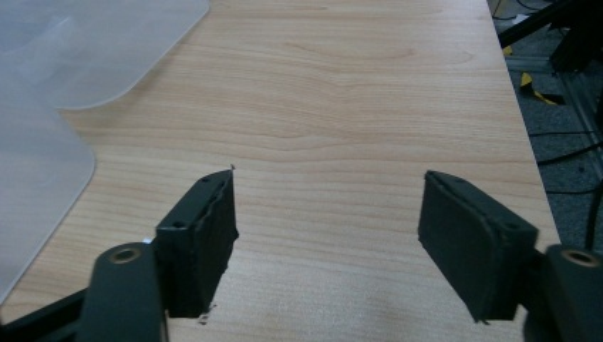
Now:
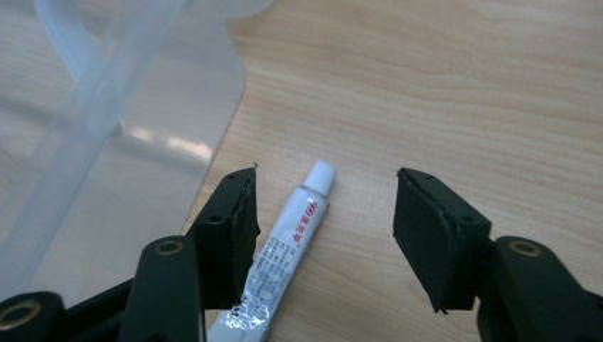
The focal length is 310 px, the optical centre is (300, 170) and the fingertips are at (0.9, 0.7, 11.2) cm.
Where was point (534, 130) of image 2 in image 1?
[397, 177]
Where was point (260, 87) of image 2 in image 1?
[111, 172]
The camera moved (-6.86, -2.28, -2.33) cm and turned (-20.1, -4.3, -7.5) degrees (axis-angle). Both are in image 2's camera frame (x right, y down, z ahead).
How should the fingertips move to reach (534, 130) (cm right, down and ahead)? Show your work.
Match in image 1: (397, 177)
Lens distortion: small
Corrected for the turn = (397, 177) rotated by (20.1, 4.3, 7.5) degrees = (434, 79)
Shift in x = 434 - 534 = -100 px
Pixels from centre = 434 - 300 = 134 px
Depth = (focal length * move right - pixels from centre * move ahead) / shift = (310 * (-6.86) - 134 * (-2.33)) / (-100) = (-2126.6 - (-312.22)) / (-100) = -1814.38 / (-100) = 18.1 cm
Right of the camera = (x - centre x) * depth / focal length = (534 - 300) * 18.1 / 310 = 13.7 cm
Down from the camera = (y - centre y) * depth / focal length = (130 - 170) * 18.1 / 310 = -2.3 cm
From the fingertips = (right, down, depth) - fingertips = (13.7, -2.3, 18.1) - (0.9, 0.7, 11.2) = (12.8, -3.0, 6.9) cm
Between the fingers? no
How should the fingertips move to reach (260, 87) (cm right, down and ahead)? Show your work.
Match in image 1: (111, 172)
Lens distortion: small
Corrected for the turn = (111, 172) rotated by (20.1, 4.3, 7.5) degrees = (138, 37)
Shift in x = 138 - 260 = -122 px
Pixels from centre = 138 - 300 = -162 px
Depth = (focal length * move right - pixels from centre * move ahead) / shift = (310 * (-6.86) - (-162) * (-2.33)) / (-122) = (-2126.6 - 377.46) / (-122) = -2504.06 / (-122) = 20.5 cm
Right of the camera = (x - centre x) * depth / focal length = (260 - 300) * 20.5 / 310 = -2.6 cm
Down from the camera = (y - centre y) * depth / focal length = (87 - 170) * 20.5 / 310 = -5.5 cm
From the fingertips = (right, down, depth) - fingertips = (-2.6, -5.5, 20.5) - (0.9, 0.7, 11.2) = (-3.5, -6.2, 9.3) cm
Between the fingers? no
